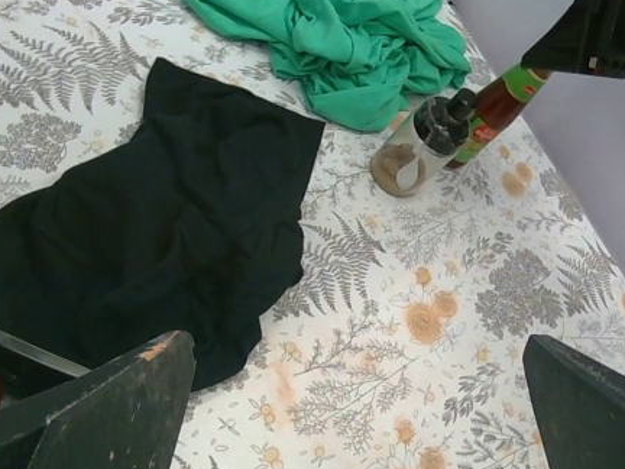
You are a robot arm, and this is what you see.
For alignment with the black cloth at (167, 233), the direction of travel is left.
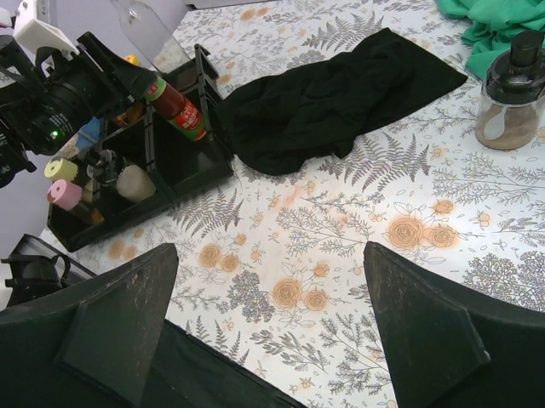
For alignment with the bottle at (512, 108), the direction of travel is right.
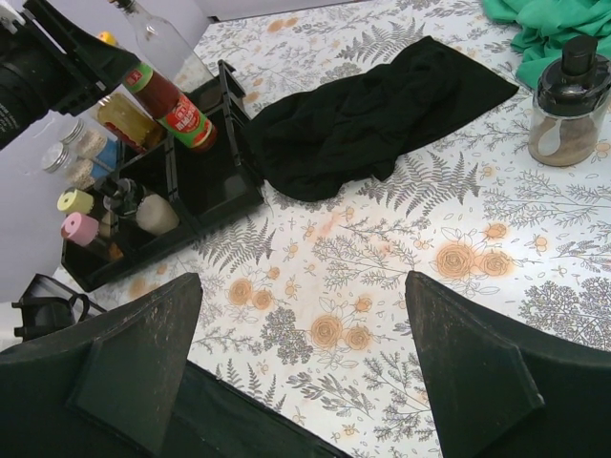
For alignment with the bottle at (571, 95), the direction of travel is right.
